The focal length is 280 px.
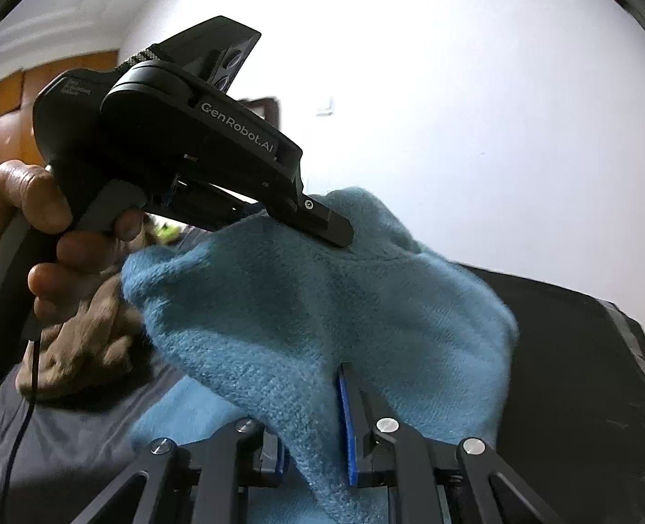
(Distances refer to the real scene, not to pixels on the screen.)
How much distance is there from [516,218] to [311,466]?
3.217ft

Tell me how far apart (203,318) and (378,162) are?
1.032m

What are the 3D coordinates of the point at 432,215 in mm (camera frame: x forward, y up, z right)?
(953, 175, 395)

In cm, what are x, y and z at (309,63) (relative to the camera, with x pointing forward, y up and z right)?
(99.3, 86.1, -5.0)

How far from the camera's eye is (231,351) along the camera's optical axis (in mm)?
84

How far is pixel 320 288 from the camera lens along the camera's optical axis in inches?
4.78

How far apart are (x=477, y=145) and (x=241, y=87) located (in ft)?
3.792

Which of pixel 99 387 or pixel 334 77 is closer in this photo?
pixel 99 387

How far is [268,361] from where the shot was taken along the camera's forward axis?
0.087 meters

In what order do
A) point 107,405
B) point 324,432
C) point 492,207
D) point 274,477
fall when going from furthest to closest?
point 492,207, point 107,405, point 324,432, point 274,477

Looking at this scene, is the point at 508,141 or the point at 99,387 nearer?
the point at 99,387

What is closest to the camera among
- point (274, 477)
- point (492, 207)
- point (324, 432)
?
point (274, 477)

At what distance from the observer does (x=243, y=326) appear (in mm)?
93

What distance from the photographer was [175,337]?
0.080 m

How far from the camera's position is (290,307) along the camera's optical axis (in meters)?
0.108

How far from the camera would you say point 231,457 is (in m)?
0.054

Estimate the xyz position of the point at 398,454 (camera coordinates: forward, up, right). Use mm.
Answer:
(57, -48, 20)

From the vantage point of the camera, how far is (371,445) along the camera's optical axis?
0.066m

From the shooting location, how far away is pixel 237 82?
1235 millimetres

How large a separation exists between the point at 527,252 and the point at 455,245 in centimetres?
27.4

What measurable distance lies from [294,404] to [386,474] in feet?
0.117

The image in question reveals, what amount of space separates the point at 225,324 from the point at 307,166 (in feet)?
3.899

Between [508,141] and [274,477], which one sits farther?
[508,141]
